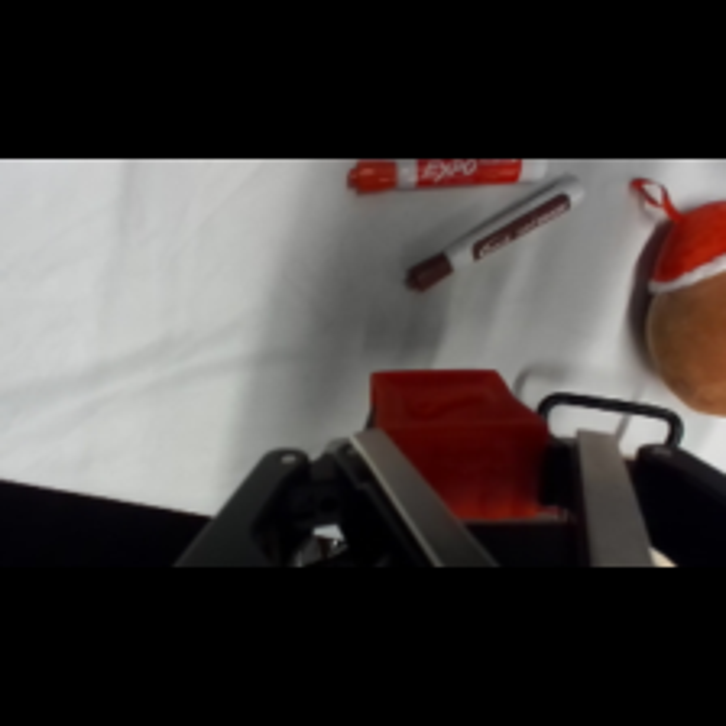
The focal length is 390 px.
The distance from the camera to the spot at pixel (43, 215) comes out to 24.4cm.
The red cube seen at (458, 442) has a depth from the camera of 12.2cm.
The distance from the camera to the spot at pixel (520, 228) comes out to 25.7cm.
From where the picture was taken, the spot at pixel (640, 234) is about 27.6cm away.
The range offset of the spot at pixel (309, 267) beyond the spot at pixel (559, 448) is 14.3cm.
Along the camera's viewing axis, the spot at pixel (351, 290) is 27.2cm out.
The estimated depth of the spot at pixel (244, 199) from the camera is 25.0cm.
